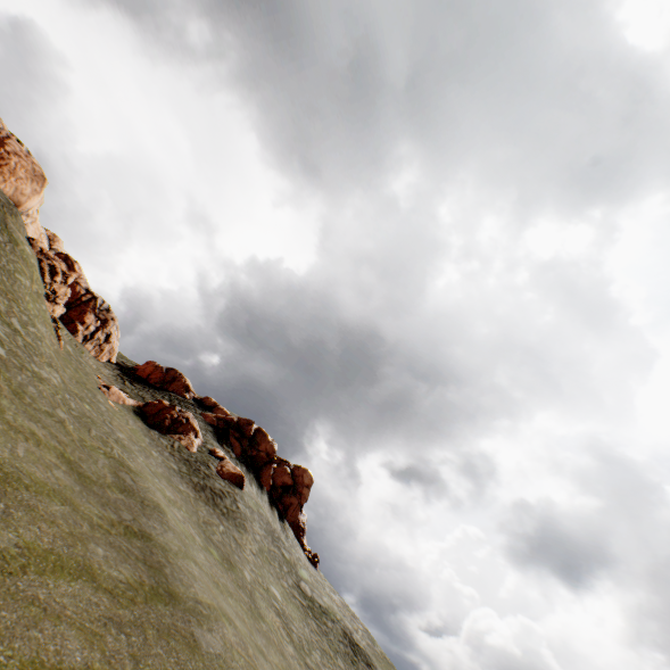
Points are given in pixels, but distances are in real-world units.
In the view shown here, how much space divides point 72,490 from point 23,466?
2.02m

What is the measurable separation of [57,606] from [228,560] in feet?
47.3

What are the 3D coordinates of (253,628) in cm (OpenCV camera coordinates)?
(-356, 1269, 1561)

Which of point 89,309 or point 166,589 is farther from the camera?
point 89,309

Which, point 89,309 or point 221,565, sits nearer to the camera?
point 221,565

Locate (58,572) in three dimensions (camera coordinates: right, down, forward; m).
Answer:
(-6.45, 5.55, 8.45)

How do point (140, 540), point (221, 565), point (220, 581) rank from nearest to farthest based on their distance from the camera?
1. point (140, 540)
2. point (220, 581)
3. point (221, 565)

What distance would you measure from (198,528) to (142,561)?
9692mm

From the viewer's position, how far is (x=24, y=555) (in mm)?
8070

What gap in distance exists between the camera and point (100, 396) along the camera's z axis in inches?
1067

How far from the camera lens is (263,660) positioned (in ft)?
42.6

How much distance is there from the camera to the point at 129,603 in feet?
30.7

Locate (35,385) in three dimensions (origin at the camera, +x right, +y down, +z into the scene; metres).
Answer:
(-13.85, 2.35, 16.83)

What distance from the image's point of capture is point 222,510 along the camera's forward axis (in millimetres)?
26541

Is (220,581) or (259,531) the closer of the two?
(220,581)

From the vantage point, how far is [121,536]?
12120mm

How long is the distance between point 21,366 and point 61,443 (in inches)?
197

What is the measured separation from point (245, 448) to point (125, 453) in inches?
889

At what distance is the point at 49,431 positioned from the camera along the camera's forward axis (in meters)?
14.5

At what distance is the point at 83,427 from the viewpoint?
18.2 meters

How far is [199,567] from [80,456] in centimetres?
673

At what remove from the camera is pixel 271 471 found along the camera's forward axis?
1703 inches

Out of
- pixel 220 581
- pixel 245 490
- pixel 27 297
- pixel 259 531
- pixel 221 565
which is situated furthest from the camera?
pixel 245 490
